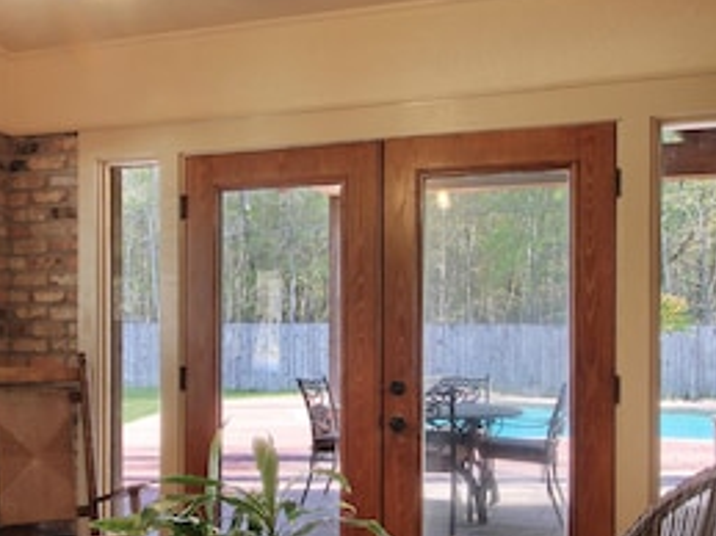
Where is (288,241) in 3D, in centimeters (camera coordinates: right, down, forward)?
(-30, -11, 375)

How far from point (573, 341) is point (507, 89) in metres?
0.99

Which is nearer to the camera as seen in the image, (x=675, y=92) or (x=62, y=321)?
(x=675, y=92)

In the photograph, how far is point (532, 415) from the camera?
344cm

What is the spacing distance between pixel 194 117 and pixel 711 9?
2026mm

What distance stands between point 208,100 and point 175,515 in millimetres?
2344

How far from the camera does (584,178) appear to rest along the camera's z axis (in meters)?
3.40

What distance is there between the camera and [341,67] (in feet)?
12.0

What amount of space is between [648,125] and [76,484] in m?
2.70

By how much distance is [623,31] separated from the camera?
3385mm

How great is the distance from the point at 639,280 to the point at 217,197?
68.9 inches

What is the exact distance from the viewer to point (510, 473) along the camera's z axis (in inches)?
136

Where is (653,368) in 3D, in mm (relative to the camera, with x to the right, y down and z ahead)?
(1068, 378, 3305)

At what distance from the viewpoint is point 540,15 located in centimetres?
347

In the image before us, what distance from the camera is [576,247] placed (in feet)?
11.1

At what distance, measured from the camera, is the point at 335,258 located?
145 inches

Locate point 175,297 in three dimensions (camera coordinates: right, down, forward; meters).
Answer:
(-0.81, 0.13, 3.84)

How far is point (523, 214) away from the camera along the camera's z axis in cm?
350

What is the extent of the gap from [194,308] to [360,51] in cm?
127
